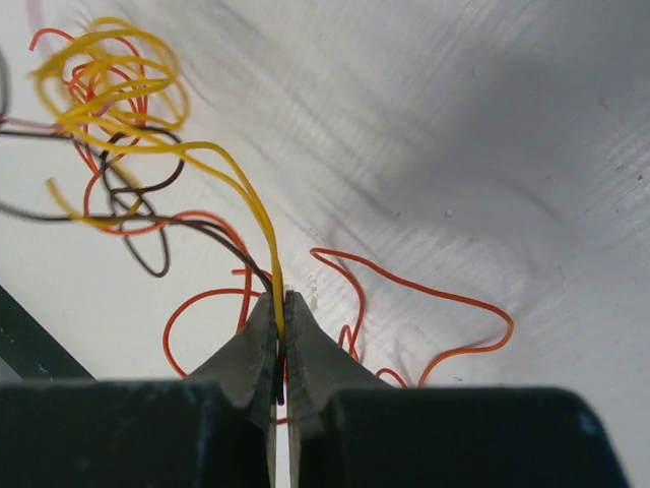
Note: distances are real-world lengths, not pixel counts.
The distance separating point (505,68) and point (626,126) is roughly 3.6 cm.
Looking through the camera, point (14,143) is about 25.4 cm away.
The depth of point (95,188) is 23.9 cm.
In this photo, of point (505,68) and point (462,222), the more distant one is point (462,222).
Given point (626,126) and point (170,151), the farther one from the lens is point (170,151).
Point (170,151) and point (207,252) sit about 5.4 cm from each other.
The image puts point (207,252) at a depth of 22.3 cm.
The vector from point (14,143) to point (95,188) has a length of 7.1 cm.
